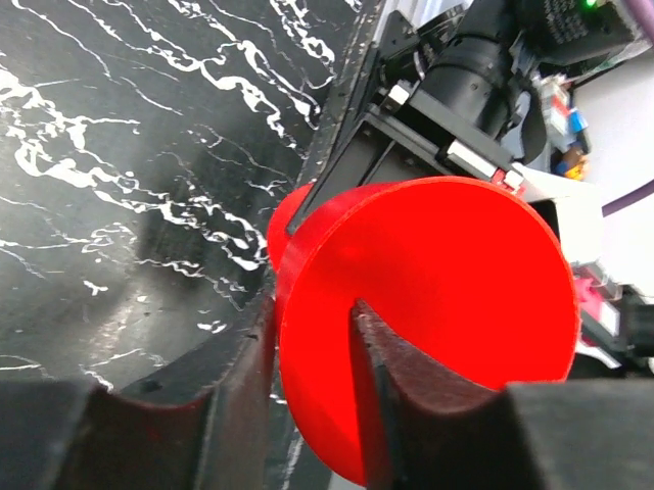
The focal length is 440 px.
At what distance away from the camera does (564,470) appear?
30mm

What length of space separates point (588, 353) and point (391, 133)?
3.347ft

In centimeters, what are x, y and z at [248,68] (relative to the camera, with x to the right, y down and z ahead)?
(-7.6, -17.0, 42.5)

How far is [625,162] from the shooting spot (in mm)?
2401

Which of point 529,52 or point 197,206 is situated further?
point 197,206

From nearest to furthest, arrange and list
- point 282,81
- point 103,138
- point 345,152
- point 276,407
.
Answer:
point 345,152
point 103,138
point 276,407
point 282,81

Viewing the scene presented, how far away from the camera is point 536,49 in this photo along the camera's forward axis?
250mm

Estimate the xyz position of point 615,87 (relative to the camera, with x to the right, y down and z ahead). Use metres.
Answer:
(1.710, -0.935, 2.631)

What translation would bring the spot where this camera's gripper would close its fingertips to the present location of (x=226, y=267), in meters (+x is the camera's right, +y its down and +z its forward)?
(-0.084, 0.001, 0.241)

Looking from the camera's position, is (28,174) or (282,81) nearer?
(28,174)

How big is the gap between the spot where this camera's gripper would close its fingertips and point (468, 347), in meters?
0.063

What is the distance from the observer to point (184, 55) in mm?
383

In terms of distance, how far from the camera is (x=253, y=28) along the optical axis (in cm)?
43.4

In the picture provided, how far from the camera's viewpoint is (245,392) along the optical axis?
3.28 inches

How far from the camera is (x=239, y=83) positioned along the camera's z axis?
16.41 inches

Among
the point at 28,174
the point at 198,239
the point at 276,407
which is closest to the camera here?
the point at 28,174

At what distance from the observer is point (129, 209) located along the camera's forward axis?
34.1 cm

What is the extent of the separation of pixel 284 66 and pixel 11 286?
1.036ft

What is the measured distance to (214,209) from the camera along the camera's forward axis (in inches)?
15.25

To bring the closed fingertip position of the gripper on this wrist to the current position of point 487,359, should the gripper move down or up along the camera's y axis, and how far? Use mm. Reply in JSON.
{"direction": "down", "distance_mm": 22}

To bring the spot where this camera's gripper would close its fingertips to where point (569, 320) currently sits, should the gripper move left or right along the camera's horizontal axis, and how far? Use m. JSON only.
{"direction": "right", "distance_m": 0.082}

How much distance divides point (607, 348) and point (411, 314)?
87.9 centimetres

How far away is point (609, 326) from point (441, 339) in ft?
2.972

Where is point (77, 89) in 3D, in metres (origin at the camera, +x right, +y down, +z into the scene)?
(-0.187, -0.116, 0.325)

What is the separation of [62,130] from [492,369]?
0.323m

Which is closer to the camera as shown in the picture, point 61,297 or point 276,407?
point 61,297

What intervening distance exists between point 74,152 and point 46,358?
14.8 cm
